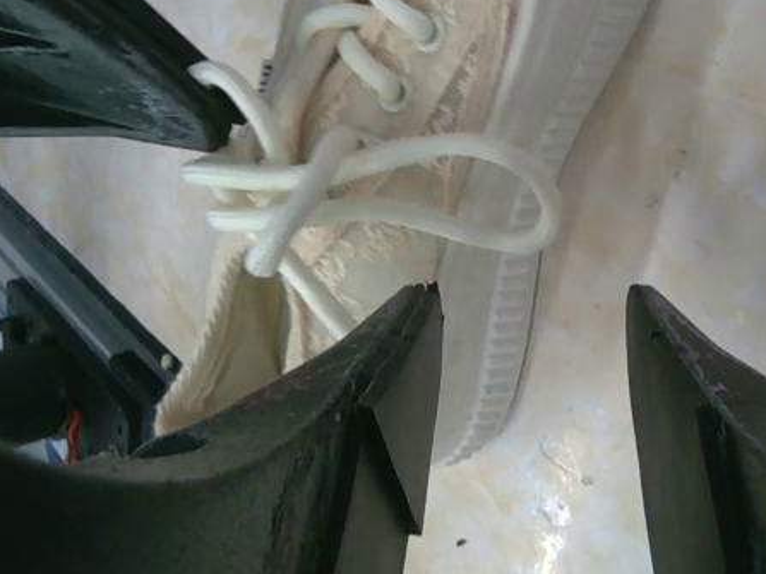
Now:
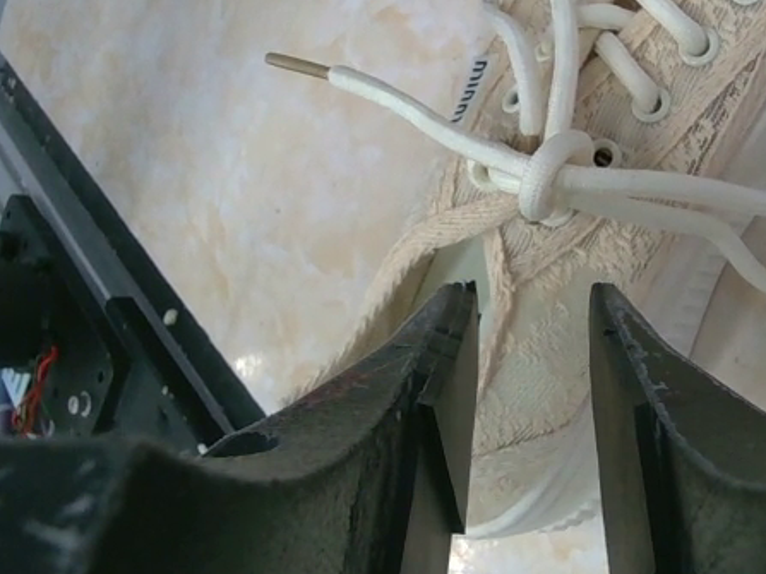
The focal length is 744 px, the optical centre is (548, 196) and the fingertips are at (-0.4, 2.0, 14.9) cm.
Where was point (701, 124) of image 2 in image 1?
[441, 109]
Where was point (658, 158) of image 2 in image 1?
[409, 145]
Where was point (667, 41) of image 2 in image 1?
[399, 32]
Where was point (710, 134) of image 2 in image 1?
[451, 118]
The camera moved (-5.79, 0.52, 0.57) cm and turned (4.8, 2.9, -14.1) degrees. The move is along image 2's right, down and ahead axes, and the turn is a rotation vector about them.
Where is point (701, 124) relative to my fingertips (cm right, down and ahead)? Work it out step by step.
Match in image 1: (441, 109)
Lens distortion: small
With the camera's turn undone = (441, 109) rotated by (-4.8, -2.9, 14.1) degrees = (420, 143)
Disparity in x = 420 − 701 = -281 px
Pixels from centre = 420 − 548 = -128 px
Depth = (focal length × move right − pixels from centre × move ahead) ÷ disparity = (744 × (-5.79) − (-128) × 0.57) ÷ (-281) = (-4307.76 − (-72.96)) ÷ (-281) = -4234.8 ÷ (-281) = 15.1 cm
Right of the camera = (x − centre x) × depth ÷ focal length = (701 − 548) × 15.1 ÷ 744 = 3.1 cm
Down from the camera = (y − centre y) × depth ÷ focal length = (124 − 196) × 15.1 ÷ 744 = -1.5 cm
From the fingertips = (right, down, depth) − fingertips = (3.1, -1.5, 15.1) − (-0.4, 2.0, 14.9) = (3.5, -3.5, 0.2) cm
Between the fingers? no
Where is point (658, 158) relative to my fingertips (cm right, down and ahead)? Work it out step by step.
Match in image 1: (409, 145)
Lens distortion: small
With the camera's turn undone = (409, 145) rotated by (-4.8, -2.9, 14.1) degrees = (380, 169)
Disparity in x = 380 − 658 = -278 px
Pixels from centre = 380 − 548 = -168 px
Depth = (focal length × move right − pixels from centre × move ahead) ÷ disparity = (744 × (-5.79) − (-168) × 0.57) ÷ (-278) = (-4307.76 − (-95.76)) ÷ (-278) = -4212 ÷ (-278) = 15.2 cm
Right of the camera = (x − centre x) × depth ÷ focal length = (658 − 548) × 15.2 ÷ 744 = 2.2 cm
Down from the camera = (y − centre y) × depth ÷ focal length = (158 − 196) × 15.2 ÷ 744 = -0.8 cm
From the fingertips = (right, down, depth) − fingertips = (2.2, -0.8, 15.2) − (-0.4, 2.0, 14.9) = (2.6, -2.8, 0.3) cm
Between the fingers? no
